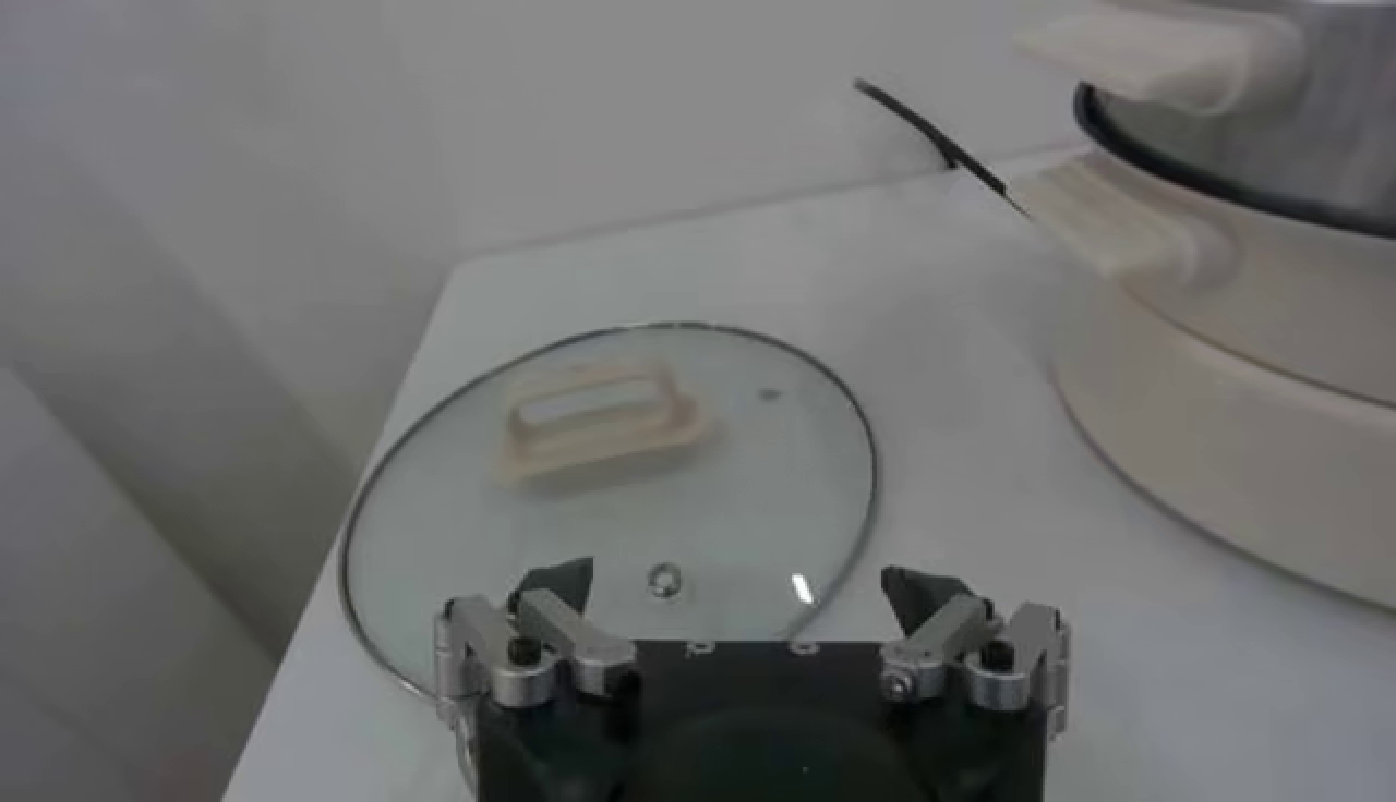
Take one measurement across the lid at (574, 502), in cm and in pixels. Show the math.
Physical size ≈ 27.8 cm
Edges: (345, 539), (875, 455)
Apparent size = √((875 − 345)² + (539 − 455)²) = 537 px
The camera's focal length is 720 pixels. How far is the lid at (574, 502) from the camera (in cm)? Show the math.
Depth = focal length × physical size ÷ apparent size = 720 × 27.8 ÷ 537 = 37.3 cm
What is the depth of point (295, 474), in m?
0.754
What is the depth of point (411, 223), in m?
0.616
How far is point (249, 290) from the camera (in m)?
0.632
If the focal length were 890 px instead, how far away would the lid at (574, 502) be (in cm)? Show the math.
Depth = focal length × physical size ÷ apparent size = 890 × 27.8 ÷ 537 = 46.1 cm
